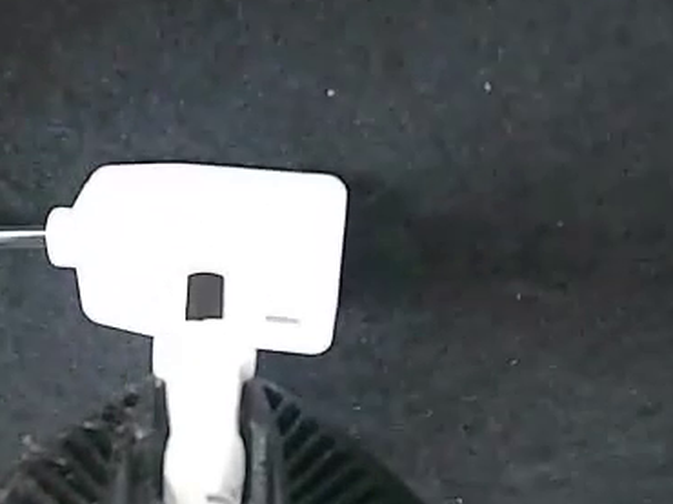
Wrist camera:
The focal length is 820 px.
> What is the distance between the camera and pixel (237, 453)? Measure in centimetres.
12.4 centimetres
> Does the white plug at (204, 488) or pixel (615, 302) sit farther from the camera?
pixel (615, 302)
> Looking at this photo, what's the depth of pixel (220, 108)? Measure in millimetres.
147 millimetres
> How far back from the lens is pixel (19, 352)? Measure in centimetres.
18.3 centimetres
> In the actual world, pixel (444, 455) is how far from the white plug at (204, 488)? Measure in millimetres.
88 millimetres
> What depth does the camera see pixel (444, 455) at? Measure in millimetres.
194 millimetres
